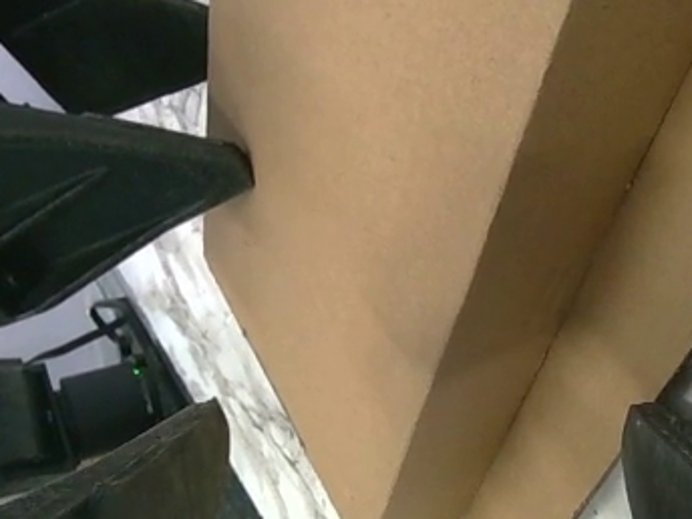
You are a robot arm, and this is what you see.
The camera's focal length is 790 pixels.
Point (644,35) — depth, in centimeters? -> Around 11 cm.
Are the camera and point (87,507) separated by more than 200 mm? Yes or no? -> No.
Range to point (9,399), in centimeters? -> Somewhere near 54 cm.
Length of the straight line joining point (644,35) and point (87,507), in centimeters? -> It's about 10 cm.
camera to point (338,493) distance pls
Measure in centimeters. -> The depth is 22 cm.
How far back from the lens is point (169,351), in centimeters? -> About 56 cm.
